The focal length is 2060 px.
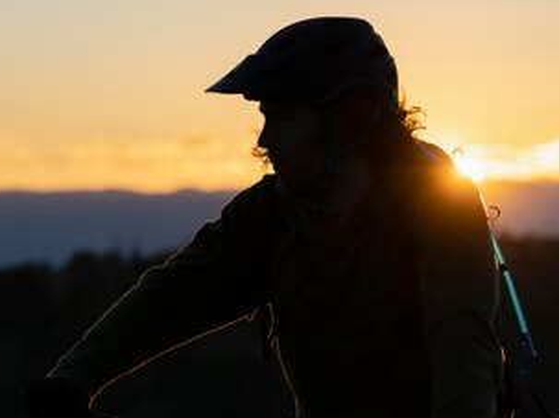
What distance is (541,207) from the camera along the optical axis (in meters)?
76.2

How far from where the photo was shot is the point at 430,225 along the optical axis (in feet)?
14.6

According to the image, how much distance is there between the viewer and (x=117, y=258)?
91.6 feet

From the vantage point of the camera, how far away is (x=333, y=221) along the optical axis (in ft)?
14.9

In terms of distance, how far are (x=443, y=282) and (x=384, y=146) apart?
44 centimetres

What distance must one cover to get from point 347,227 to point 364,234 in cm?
4

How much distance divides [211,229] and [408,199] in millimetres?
516

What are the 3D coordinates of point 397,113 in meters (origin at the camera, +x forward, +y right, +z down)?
(4.70, 0.27, -0.22)

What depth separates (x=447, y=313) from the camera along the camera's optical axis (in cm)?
429

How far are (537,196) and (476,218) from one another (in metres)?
74.5

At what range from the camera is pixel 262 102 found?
14.9 ft

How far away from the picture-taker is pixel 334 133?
4.58 m

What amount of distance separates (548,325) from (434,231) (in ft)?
64.7

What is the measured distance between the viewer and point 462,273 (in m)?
4.36

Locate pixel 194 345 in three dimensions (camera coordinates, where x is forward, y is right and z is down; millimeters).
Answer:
(23744, -980, 1578)

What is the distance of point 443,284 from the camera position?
4.34m

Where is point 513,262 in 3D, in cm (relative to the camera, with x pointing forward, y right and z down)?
(2614, 296, 68)
